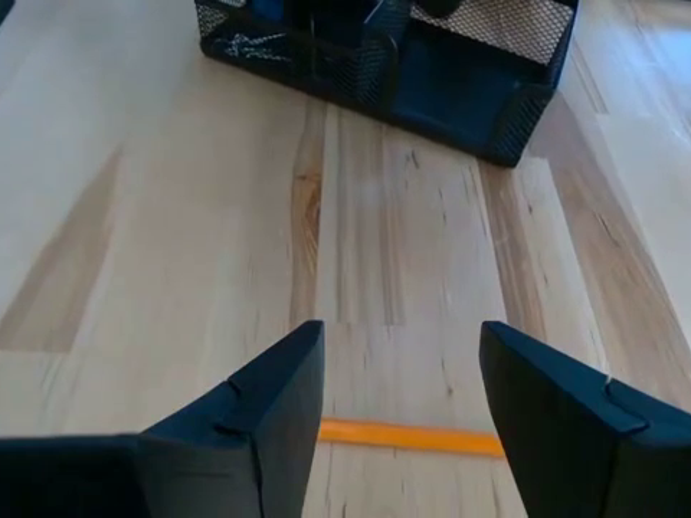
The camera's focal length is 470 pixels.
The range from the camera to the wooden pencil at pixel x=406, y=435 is 17.5 centimetres.
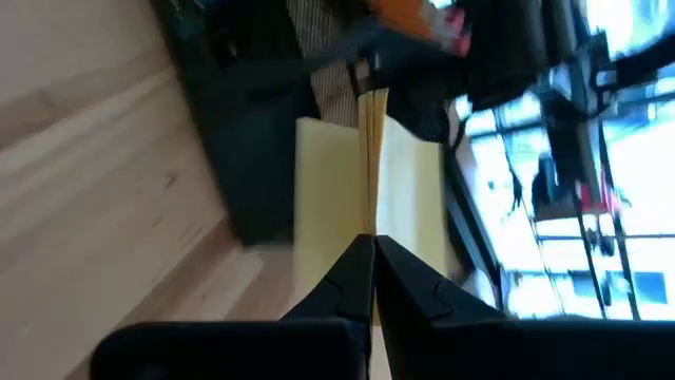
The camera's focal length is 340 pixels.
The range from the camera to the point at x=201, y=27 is 18.6 centimetres.
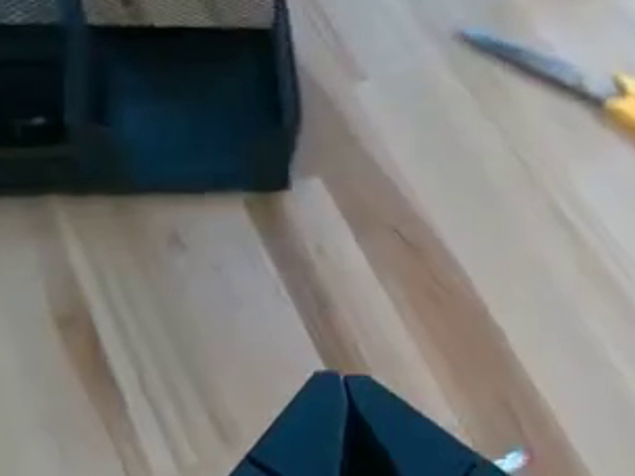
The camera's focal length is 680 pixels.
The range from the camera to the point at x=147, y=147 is 34.3 centimetres.
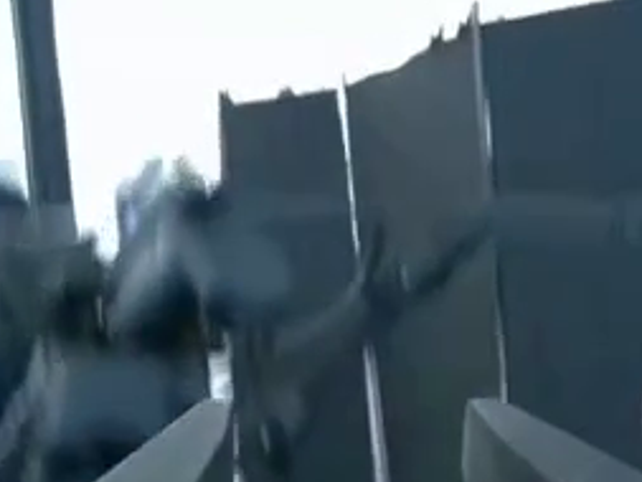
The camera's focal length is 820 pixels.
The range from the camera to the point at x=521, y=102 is 231.6 centimetres.
